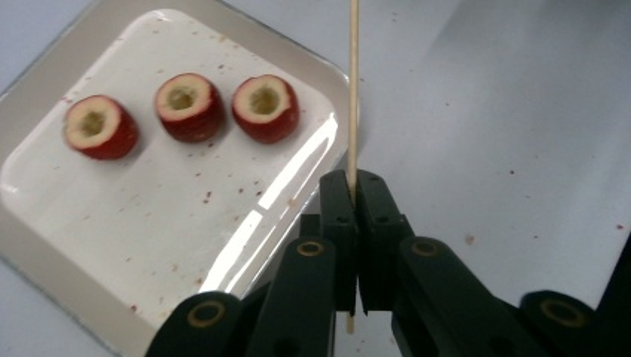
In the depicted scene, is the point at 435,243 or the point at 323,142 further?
the point at 323,142

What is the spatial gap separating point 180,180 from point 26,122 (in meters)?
0.086

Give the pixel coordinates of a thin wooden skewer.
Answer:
(353, 82)

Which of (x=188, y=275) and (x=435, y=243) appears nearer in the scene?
(x=435, y=243)

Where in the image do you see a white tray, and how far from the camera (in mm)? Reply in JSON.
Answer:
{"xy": [43, 246], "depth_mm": 148}

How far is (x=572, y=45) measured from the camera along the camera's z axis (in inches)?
6.64

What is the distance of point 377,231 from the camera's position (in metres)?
0.074

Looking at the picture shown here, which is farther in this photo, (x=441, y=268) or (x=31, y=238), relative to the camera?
(x=31, y=238)

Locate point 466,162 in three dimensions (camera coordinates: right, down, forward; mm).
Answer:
(74, -7, 155)

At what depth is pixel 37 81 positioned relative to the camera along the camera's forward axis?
157 mm

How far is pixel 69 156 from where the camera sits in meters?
0.160

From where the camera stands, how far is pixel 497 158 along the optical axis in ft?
0.510

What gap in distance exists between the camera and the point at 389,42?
0.568 feet

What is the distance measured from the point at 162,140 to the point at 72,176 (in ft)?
0.156

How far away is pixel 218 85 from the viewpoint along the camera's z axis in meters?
0.166

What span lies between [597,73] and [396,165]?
0.116 metres

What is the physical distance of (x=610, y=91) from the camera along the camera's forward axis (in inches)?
6.36

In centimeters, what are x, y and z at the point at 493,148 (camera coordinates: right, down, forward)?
(8.8, -1.5, 15.7)

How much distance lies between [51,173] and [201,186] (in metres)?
0.077
